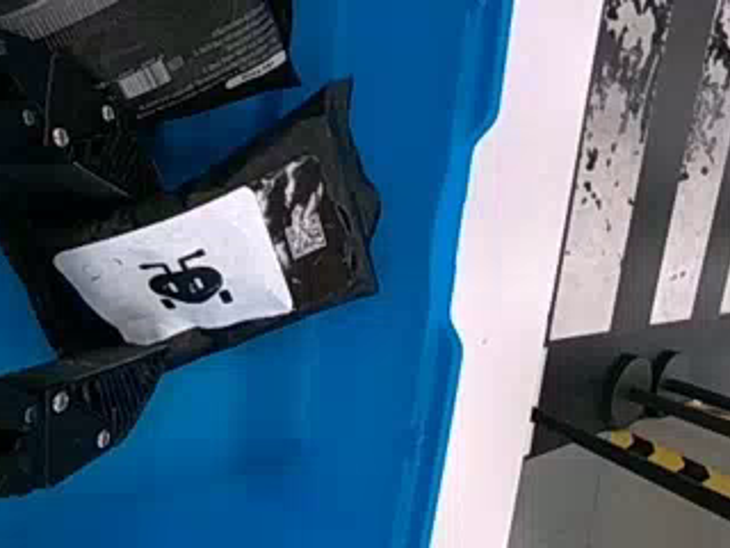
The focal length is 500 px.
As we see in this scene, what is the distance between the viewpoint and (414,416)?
208 mm

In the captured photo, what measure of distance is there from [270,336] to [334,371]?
0.035 meters

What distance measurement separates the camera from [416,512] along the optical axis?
0.214 meters

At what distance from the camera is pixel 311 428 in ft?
0.809

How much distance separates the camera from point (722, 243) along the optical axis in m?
2.503

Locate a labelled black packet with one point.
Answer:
(220,270)

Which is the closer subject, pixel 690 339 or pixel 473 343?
pixel 473 343

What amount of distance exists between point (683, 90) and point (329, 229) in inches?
90.01

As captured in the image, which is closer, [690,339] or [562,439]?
[562,439]

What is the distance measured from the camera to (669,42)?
1846 millimetres

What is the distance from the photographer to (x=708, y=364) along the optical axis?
2.718 metres

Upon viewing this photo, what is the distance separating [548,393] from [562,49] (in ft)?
5.662

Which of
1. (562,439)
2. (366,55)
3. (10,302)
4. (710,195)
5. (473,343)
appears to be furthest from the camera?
(710,195)

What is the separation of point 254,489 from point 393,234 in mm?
139

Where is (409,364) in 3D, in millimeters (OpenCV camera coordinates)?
(18, 38, 208)

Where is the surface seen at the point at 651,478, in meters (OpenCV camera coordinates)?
(0.745, 0.535, 1.341)

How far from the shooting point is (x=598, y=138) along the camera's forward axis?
1.713m

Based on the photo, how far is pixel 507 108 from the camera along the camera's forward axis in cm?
30.5
